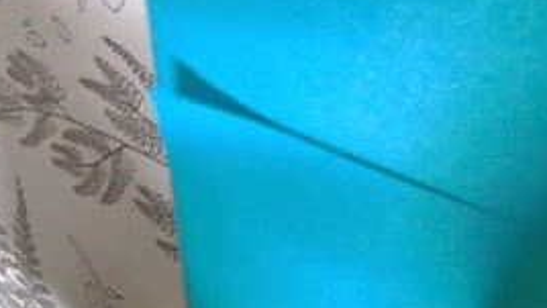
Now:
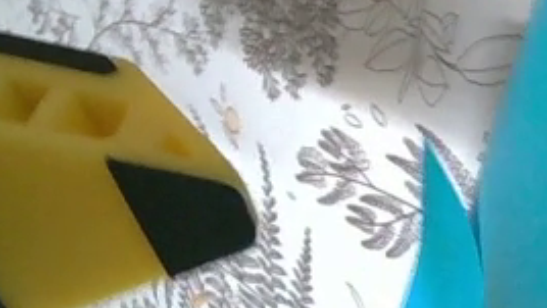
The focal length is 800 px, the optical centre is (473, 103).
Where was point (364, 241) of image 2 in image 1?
[76, 187]
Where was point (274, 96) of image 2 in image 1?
out of view
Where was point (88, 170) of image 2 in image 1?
out of view
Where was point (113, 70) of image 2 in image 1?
out of view
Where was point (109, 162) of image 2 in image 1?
out of view
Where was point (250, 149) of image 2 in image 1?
out of view
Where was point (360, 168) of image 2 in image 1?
[55, 98]
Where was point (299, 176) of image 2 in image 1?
out of view
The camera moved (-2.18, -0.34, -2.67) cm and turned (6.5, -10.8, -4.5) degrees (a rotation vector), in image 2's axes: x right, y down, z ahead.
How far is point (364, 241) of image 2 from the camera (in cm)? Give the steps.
Same point in image 1: (76, 187)
Lens distortion: small
Corrected for the turn = (76, 187) rotated by (-6.5, 10.8, 4.5) degrees = (237, 247)
Disparity in x = 237 - 364 = -127 px
Pixels from centre = 237 - 473 = -236 px
Depth = (focal length * move right - pixels from centre * move ahead) / disparity = (800 * (-2.18) - (-236) * (-2.67)) / (-127) = (-1744 - 630.12) / (-127) = -2374.12 / (-127) = 18.7 cm
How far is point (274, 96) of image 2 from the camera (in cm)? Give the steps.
Same point in image 1: out of view, so can't triangulate
Depth: about 20.3 cm
